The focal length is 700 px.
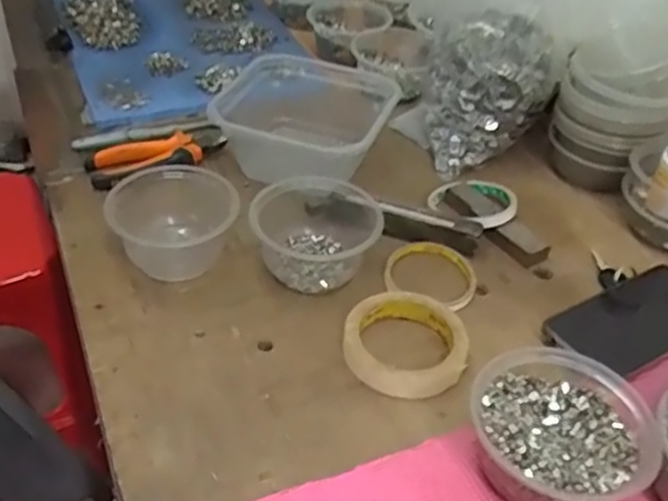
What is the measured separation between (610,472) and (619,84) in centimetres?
41.1

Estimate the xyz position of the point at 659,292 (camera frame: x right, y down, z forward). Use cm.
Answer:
(32.8, 4.3, 73.3)

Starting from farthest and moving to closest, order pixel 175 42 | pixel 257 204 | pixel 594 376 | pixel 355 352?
pixel 175 42 → pixel 257 204 → pixel 355 352 → pixel 594 376

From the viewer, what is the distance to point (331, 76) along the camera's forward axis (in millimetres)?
828

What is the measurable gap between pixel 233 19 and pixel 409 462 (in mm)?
731

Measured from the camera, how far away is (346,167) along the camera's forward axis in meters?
0.713

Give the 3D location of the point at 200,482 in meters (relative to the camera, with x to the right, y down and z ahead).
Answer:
(-0.092, 0.160, 0.479)

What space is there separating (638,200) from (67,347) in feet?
2.589

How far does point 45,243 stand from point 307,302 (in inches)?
22.01

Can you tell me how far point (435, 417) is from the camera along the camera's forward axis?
1.755 feet

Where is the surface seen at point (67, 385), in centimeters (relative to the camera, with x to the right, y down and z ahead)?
(-42.1, 21.2, 108.5)

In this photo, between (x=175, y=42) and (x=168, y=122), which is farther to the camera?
(x=175, y=42)

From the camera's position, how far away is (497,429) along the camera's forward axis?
0.454m

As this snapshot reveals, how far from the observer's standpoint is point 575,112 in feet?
2.408

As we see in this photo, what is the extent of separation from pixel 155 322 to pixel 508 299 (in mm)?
314

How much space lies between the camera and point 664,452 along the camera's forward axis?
1.484 ft

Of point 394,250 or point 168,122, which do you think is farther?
point 168,122

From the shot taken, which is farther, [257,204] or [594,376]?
[257,204]

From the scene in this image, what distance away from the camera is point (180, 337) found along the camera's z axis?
57.4cm

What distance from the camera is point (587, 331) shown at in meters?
0.747

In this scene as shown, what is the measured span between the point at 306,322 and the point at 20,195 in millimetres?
680

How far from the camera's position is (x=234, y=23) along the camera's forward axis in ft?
3.295

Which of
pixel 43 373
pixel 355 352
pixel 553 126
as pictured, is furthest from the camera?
pixel 43 373
